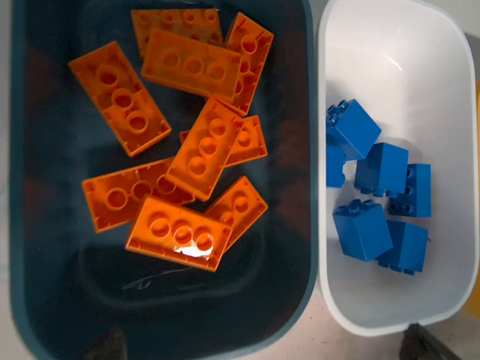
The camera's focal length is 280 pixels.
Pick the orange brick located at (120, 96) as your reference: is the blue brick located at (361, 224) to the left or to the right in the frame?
right
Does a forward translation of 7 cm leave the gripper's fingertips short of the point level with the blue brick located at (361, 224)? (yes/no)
yes
